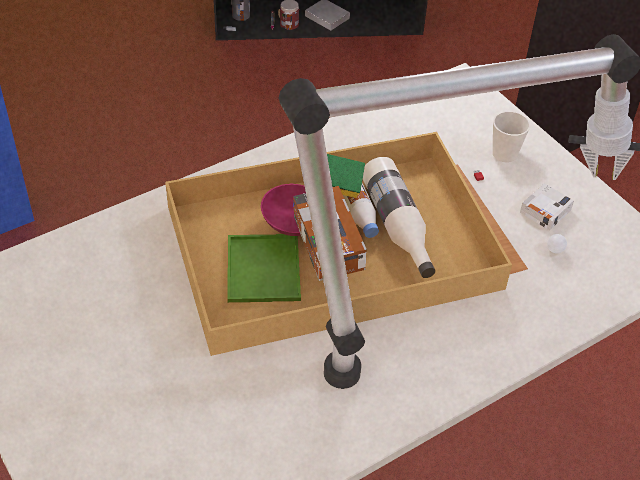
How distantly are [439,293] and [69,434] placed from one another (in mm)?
735

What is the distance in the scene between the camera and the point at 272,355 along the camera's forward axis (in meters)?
1.93

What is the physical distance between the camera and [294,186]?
2.16 metres

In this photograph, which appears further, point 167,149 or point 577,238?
point 167,149

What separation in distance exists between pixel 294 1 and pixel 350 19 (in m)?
0.24

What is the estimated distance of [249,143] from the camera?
3.58 m

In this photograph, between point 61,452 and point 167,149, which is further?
point 167,149

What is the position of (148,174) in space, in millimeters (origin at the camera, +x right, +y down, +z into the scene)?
(-575, -220, 3459)

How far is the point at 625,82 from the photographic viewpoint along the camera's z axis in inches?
63.12

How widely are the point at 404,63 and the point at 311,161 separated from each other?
255.4 centimetres

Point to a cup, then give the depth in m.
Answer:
(509, 135), 2.229 m

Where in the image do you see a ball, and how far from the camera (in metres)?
[557,243], 2.094 metres

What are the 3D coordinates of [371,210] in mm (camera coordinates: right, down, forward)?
(106, -61, 2122)

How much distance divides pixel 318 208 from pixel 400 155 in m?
0.78

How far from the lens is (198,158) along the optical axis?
3519 millimetres

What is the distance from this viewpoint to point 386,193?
2.12 m

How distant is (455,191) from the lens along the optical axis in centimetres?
219.9

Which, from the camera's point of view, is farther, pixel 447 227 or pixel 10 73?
pixel 10 73

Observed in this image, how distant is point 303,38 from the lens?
3.99 meters
